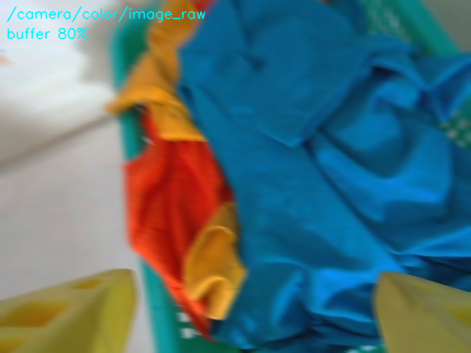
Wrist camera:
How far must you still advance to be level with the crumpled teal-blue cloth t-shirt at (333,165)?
About 9.2 centimeters.
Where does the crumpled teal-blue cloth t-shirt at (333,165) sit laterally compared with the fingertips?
Right 4.4 centimeters.
